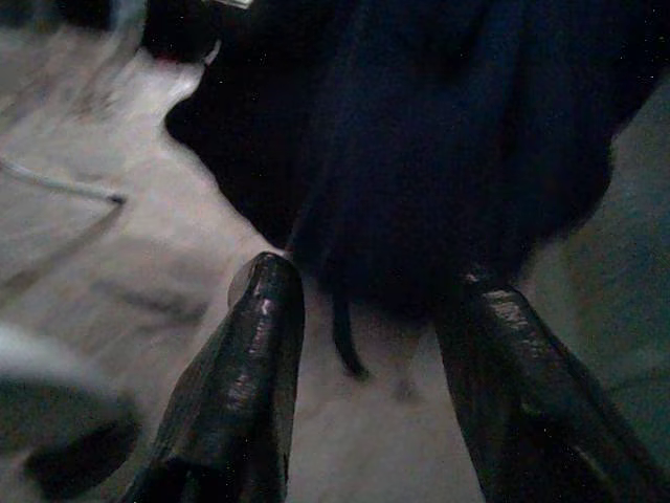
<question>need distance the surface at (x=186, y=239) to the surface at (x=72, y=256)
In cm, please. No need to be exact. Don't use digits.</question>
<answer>twenty-four centimetres</answer>
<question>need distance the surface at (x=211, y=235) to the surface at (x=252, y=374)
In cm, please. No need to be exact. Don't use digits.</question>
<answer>ninety-two centimetres</answer>
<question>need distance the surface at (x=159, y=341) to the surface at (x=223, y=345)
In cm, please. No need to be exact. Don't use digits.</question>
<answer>eighty-two centimetres</answer>
